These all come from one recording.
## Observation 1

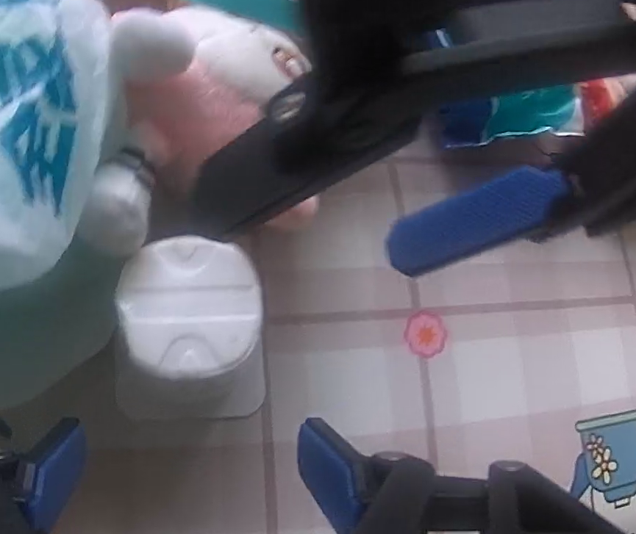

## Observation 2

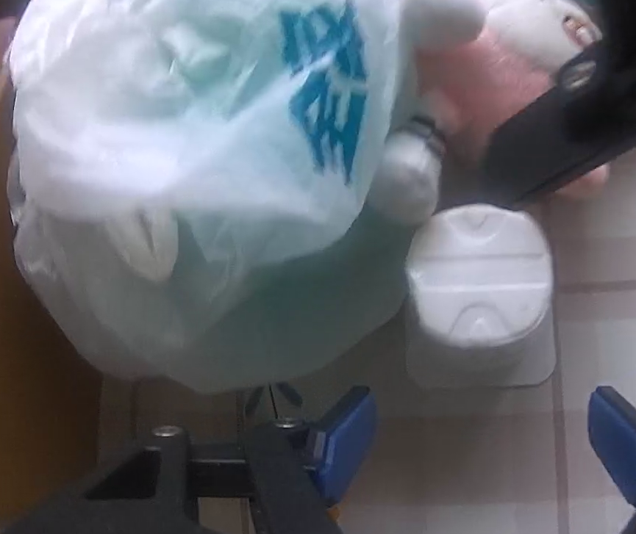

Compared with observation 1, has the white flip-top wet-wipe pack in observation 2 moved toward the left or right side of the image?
right

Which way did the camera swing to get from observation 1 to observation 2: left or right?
left

